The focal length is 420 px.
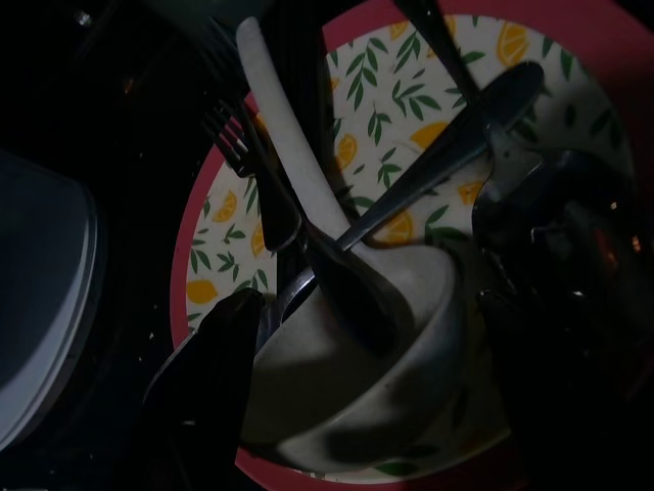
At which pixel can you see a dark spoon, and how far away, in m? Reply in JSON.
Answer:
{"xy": [450, 142], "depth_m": 0.144}

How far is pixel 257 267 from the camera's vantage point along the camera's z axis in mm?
189

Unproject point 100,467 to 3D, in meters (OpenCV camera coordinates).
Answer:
(-0.128, 0.124, 0.229)

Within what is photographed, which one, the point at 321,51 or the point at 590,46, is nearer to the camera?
the point at 590,46

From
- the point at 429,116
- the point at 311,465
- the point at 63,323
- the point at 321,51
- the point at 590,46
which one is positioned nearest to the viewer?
the point at 311,465

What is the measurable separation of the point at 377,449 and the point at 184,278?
0.145m

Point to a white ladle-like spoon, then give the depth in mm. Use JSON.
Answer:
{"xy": [296, 360], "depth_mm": 136}

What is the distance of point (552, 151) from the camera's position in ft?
0.393

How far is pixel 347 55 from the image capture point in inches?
7.61

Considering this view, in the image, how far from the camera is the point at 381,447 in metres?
0.098

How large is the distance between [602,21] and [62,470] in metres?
0.339

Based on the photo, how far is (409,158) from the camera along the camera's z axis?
6.37 inches

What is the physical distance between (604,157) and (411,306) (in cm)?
6.8

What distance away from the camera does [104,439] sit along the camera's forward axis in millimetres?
233

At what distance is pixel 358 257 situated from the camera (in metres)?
0.142

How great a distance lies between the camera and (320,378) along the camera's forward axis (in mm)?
127

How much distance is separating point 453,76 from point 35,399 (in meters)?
0.301

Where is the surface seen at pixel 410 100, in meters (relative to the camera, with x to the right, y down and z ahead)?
(0.032, -0.059, 0.168)

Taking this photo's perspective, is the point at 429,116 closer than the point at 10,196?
Yes

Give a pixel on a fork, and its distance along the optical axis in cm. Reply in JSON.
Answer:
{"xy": [273, 198], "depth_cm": 17.2}
